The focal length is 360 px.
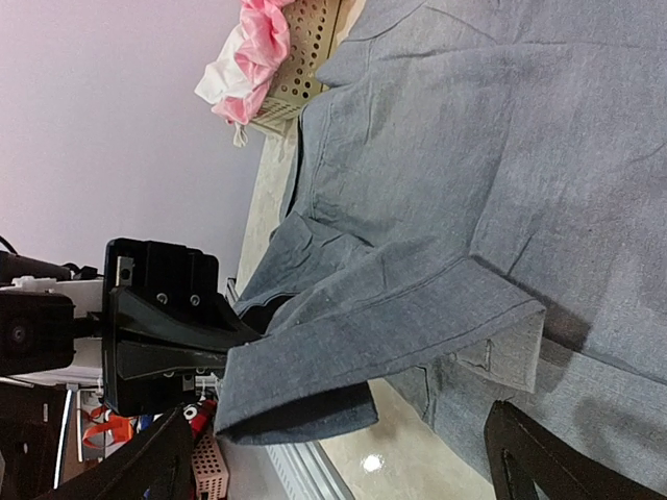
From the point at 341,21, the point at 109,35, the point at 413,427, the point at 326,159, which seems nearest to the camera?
the point at 413,427

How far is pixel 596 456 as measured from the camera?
118mm

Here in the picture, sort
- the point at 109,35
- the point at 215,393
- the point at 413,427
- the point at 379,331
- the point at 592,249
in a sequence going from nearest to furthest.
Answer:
the point at 379,331 → the point at 592,249 → the point at 413,427 → the point at 109,35 → the point at 215,393

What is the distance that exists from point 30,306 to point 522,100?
0.279m

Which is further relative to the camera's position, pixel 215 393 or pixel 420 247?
pixel 215 393

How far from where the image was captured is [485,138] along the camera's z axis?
209 mm

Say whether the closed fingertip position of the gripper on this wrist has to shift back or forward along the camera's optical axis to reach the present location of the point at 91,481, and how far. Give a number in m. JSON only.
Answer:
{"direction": "back", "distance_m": 0.042}

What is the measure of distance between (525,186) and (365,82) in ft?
0.635

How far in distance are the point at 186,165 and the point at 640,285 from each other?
0.693 m

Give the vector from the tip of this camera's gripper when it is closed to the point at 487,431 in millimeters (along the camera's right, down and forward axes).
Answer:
(46, 4, 0)

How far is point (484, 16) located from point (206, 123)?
55.7 cm

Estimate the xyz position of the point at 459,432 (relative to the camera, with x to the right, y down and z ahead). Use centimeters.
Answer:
(7.6, 11.3, 18.8)

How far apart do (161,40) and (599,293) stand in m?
0.729

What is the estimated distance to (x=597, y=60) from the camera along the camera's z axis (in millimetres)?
136

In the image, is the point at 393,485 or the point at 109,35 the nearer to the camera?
the point at 393,485

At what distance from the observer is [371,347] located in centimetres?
10.9

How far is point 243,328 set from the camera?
15.9cm

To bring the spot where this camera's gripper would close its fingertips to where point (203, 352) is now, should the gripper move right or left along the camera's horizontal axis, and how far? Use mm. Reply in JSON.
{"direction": "left", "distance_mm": 58}

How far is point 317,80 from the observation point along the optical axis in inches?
17.40

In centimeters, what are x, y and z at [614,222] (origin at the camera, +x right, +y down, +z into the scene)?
(13.1, -1.2, 13.1)

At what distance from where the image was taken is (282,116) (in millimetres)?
508

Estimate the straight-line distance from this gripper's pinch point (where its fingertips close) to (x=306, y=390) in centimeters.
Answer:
1.6

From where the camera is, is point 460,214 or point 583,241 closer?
point 583,241

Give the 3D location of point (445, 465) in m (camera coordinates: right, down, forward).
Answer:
(0.077, 0.151, 0.208)

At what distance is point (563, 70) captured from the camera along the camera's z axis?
156 millimetres

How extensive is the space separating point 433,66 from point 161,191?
558 millimetres

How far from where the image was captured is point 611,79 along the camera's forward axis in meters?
0.130
